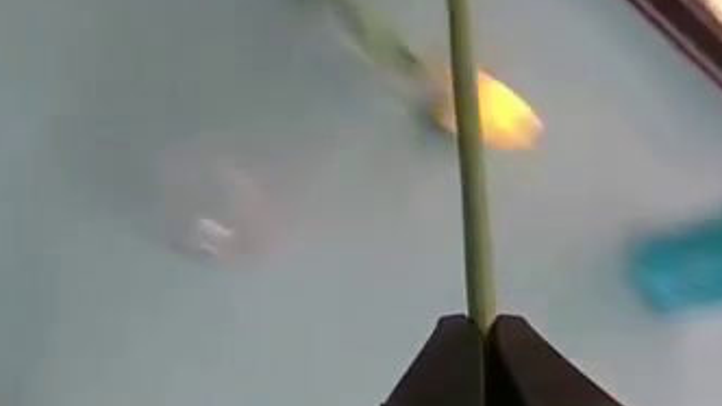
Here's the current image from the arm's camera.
Input: what is distance of the surface at [629, 3] to the camera
a: 11.5 in
b: 31.3 in
c: 19.0 in
Output: c
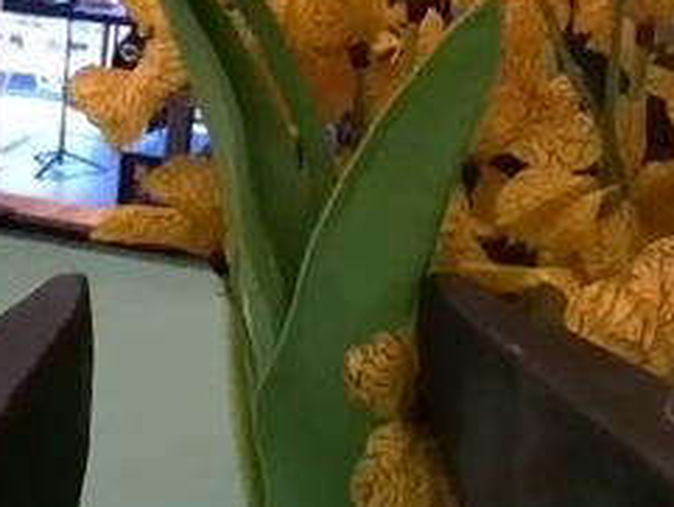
Input: what is distance of the surface at [74, 460] to the camera
a: 6.6 in
b: 2.0 in
c: 3.6 in
Output: c
